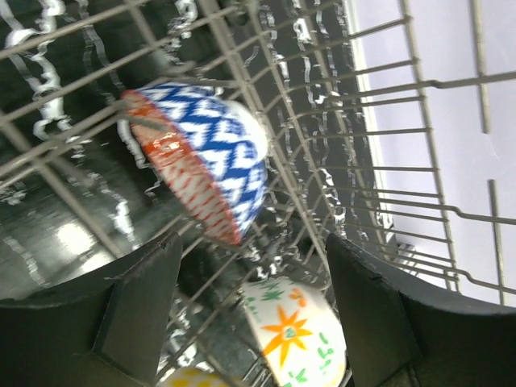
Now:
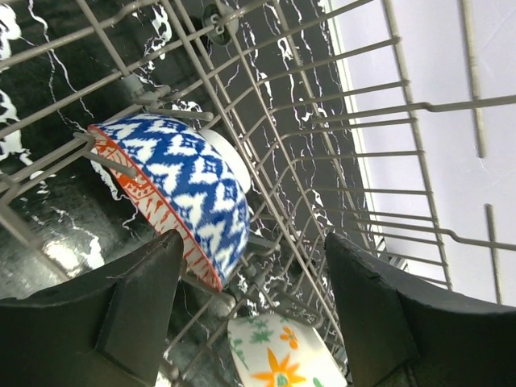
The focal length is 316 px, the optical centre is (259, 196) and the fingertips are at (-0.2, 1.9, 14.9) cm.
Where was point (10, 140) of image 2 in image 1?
[52, 107]
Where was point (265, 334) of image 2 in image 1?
[276, 293]
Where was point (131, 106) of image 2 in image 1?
[158, 78]
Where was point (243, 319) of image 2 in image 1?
[255, 282]
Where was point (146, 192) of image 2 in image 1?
[168, 160]
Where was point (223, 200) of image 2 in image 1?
[243, 158]
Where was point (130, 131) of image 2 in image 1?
[162, 94]
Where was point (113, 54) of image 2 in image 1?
[143, 30]
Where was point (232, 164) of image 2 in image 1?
[251, 129]
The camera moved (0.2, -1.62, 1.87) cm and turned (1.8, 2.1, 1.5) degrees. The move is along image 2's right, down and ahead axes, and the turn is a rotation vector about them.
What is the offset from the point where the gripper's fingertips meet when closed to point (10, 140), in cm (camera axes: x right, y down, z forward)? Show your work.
In image 1: (52, 107)
Lens distortion: small
Corrected for the turn = (52, 107) rotated by (-1.8, -2.1, -1.5) degrees = (35, 121)
Shift in x = 35 − 10 = 25 px
Pixels from centre = 35 − 259 = -224 px
Depth = (focal length × move right − pixels from centre × move ahead) ÷ shift = (316 × 0.2 − (-224) × 1.87) ÷ 25 = (63.2 − (-418.88)) ÷ 25 = 482.08 ÷ 25 = 19.3 cm
Right of the camera ≈ -15.5 cm
Down from the camera ≈ -3.5 cm
From the fingertips = (right, down, depth) − fingertips = (-15.5, -3.5, 19.3) − (-0.2, 1.9, 14.9) = (-15.3, -5.4, 4.4) cm
Between the fingers? no
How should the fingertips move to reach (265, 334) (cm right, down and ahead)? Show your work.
In image 1: (276, 293)
Lens distortion: small
Corrected for the turn = (276, 293) rotated by (-1.8, -2.1, -1.5) degrees = (267, 303)
Shift in y = 303 − 334 = -31 px
Pixels from centre = 303 − 196 = 107 px
Depth = (focal length × move down − pixels from centre × move ahead) ÷ shift = (316 × (-1.62) − 107 × 1.87) ÷ (-31) = (-511.92 − 200.09) ÷ (-31) = -712.01 ÷ (-31) = 23.0 cm
Right of the camera = (x − centre x) × depth ÷ focal length = (265 − 259) × 23.0 ÷ 316 = 0.4 cm
Down from the camera = (y − centre y) × depth ÷ focal length = (334 − 196) × 23.0 ÷ 316 = 10.0 cm
From the fingertips = (right, down, depth) − fingertips = (0.4, 10.0, 23.0) − (-0.2, 1.9, 14.9) = (0.6, 8.1, 8.1) cm
Between the fingers? no
